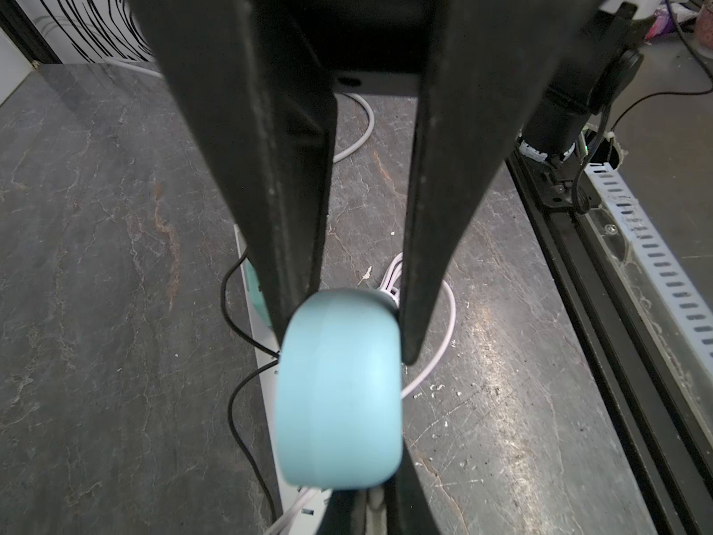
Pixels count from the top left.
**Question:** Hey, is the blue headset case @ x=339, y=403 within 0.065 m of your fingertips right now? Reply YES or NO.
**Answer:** YES

